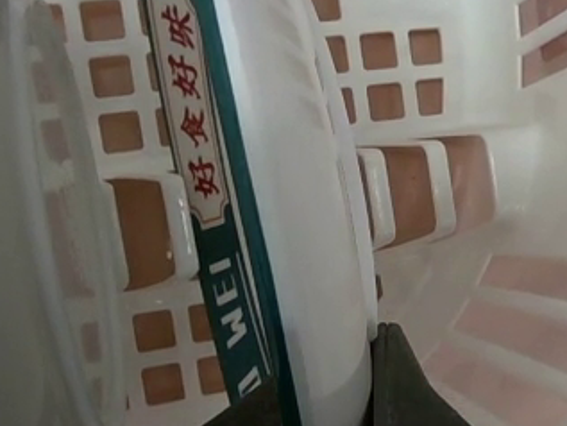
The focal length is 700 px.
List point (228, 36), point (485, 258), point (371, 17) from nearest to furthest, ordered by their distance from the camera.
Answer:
point (228, 36)
point (485, 258)
point (371, 17)

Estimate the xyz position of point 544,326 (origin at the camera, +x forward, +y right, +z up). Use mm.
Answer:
(215, 84, -36)

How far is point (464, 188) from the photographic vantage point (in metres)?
0.261

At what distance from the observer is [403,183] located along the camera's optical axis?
0.258 meters

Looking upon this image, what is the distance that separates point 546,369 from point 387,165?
0.315ft

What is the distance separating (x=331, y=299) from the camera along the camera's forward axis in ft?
0.369

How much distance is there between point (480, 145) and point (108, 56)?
0.150 meters

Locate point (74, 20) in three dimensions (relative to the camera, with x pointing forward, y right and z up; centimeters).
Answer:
(29.0, -8.0, 7.4)

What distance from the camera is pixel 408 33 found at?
0.304 metres

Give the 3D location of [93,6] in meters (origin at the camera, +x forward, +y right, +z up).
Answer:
(0.291, -0.073, 0.080)

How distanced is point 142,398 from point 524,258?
16.0 cm

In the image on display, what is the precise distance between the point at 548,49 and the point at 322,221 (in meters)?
0.187

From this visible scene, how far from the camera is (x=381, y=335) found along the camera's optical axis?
0.131 metres

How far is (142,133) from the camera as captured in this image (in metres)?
0.291

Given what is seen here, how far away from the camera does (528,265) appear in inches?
9.72

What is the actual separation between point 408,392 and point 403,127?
215 millimetres

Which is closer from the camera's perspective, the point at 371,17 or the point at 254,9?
the point at 254,9

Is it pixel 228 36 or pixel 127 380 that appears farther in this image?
pixel 127 380

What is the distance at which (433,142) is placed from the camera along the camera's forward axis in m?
0.264

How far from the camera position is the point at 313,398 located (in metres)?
0.104

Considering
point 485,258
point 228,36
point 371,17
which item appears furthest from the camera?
point 371,17
